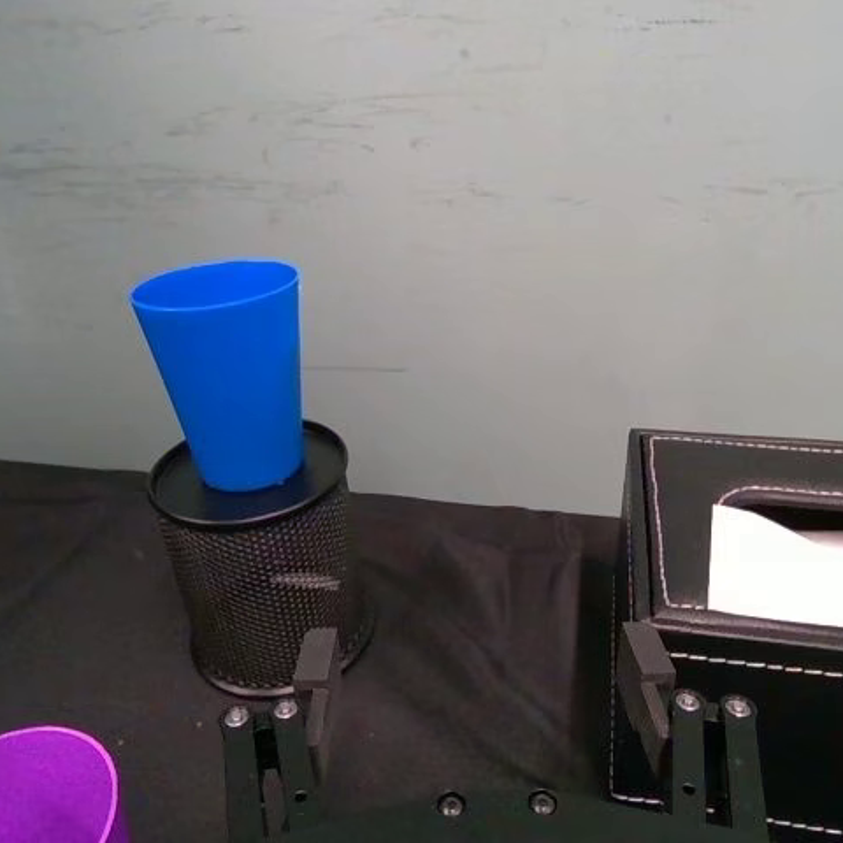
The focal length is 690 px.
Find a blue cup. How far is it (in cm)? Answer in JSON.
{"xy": [216, 320], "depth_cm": 23.6}
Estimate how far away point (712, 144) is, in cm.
56.1
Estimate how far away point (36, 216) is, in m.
0.727
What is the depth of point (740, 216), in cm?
58.2
